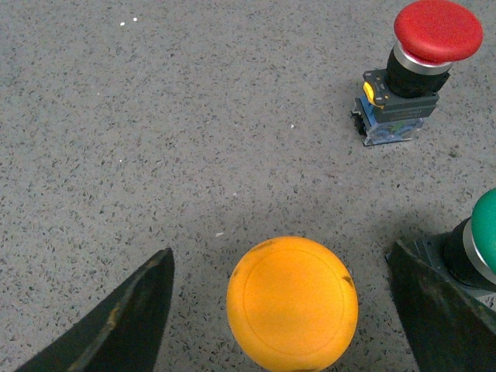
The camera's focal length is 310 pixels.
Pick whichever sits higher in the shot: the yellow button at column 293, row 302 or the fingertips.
the fingertips
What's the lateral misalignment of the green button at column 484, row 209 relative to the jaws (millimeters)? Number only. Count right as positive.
+72
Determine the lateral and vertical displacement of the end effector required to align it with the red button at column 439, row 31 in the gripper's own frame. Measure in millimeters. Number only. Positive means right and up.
(+78, +62)
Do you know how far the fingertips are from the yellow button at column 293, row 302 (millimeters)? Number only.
19
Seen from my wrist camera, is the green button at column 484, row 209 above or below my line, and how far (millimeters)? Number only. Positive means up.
+12
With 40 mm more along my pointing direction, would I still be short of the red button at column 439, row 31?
yes
